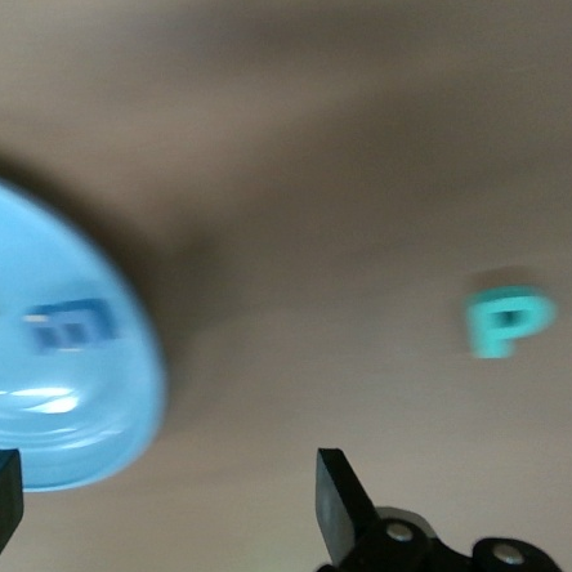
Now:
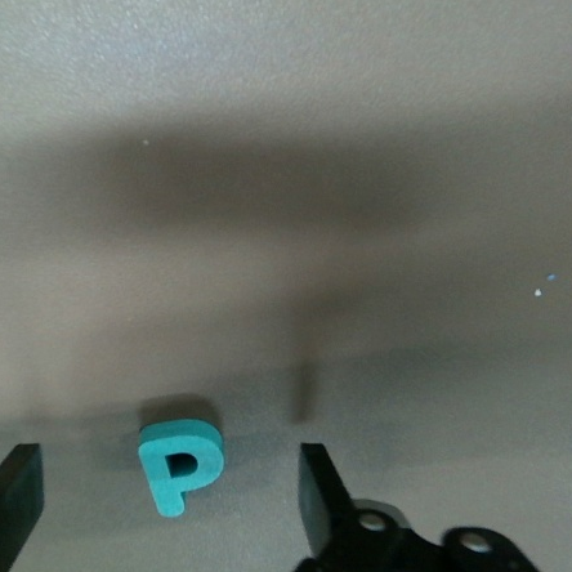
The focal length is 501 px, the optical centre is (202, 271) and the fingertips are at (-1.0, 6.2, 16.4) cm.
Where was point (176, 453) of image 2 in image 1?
[504, 311]
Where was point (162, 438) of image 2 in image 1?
[491, 301]
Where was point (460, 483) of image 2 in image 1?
out of view
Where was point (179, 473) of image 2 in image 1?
[507, 325]
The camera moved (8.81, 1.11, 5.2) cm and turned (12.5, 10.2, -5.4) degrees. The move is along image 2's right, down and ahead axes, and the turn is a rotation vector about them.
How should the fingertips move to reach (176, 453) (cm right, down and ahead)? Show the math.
Match in image 1: (504, 311)
Lens distortion: small
Without the rotation = (504, 311) rotated by (-12.5, -10.2, 5.4) degrees = (394, 440)
Disparity in x = 394 - 176 = 218 px
Pixels from centre = 394 - 202 = 192 px
Depth = (focal length * move right - pixels from centre * move ahead) / disparity = (501 * 8.81 - 192 * 5.2) / 218 = (4413.81 - 998.4) / 218 = 3415.41 / 218 = 15.7 cm
Right of the camera = (x - centre x) * depth / focal length = (176 - 202) * 15.7 / 501 = -0.8 cm
Down from the camera = (y - centre y) * depth / focal length = (453 - 271) * 15.7 / 501 = 5.7 cm
Offset = (right, down, depth) - fingertips = (-0.8, 5.7, 15.7) - (-1.0, 6.2, 16.4) = (0.2, -0.5, -0.7) cm
Is that point where the fingertips would close? yes
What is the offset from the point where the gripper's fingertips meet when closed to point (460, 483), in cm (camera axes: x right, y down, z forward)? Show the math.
Match in image 1: out of view, so can't triangulate
Depth ≈ 16.3 cm
Right of the camera = (x - centre x) * depth / focal length = (460 - 202) * 16.3 / 501 = 8.4 cm
Down from the camera = (y - centre y) * depth / focal length = (483 - 271) * 16.3 / 501 = 6.9 cm
Offset = (right, down, depth) - fingertips = (8.4, 6.9, 16.3) - (-1.0, 6.2, 16.4) = (9.4, 0.7, -0.1) cm
Is that point where the fingertips would close? no
